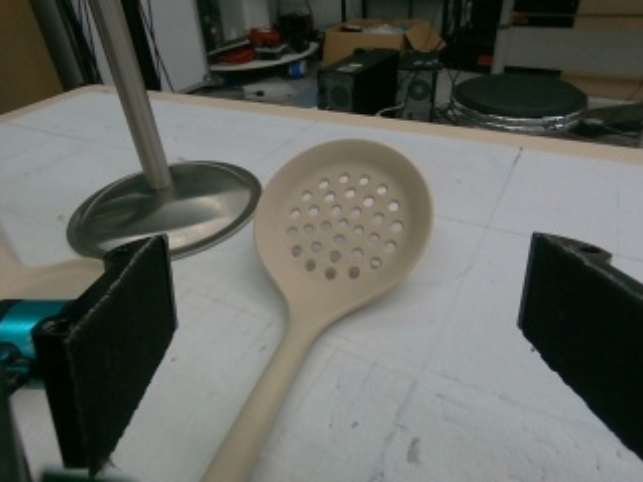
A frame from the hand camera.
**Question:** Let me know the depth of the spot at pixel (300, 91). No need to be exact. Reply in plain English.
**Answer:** The spot at pixel (300, 91) appears at a camera distance of 9 feet.

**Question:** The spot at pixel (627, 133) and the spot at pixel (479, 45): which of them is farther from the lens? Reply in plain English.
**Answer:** Measured from the camera, the farther of the spot at pixel (627, 133) and the spot at pixel (479, 45) is the spot at pixel (479, 45).

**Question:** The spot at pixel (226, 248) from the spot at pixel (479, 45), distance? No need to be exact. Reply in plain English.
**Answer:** In the real scene, the spot at pixel (226, 248) and the spot at pixel (479, 45) are separated by 9 feet, point to point.

